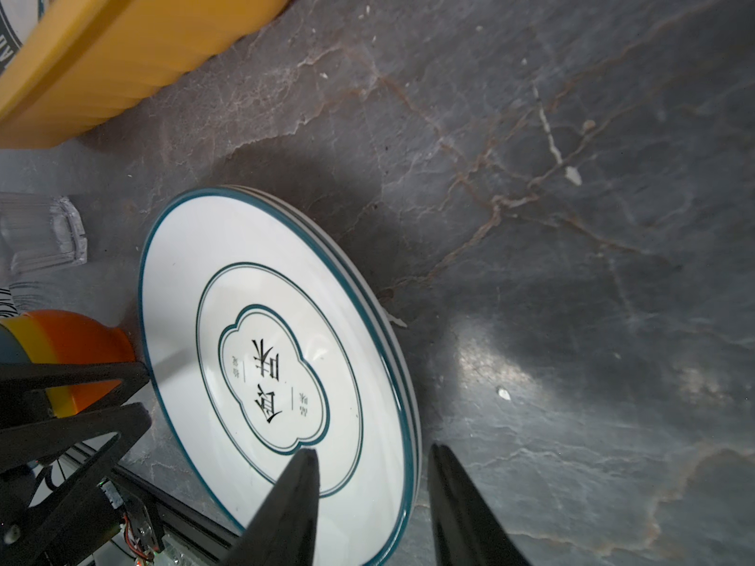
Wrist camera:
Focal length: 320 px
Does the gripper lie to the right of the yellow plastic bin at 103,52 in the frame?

yes

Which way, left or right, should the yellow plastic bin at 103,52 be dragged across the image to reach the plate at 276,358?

right

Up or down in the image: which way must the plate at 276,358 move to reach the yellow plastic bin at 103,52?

up

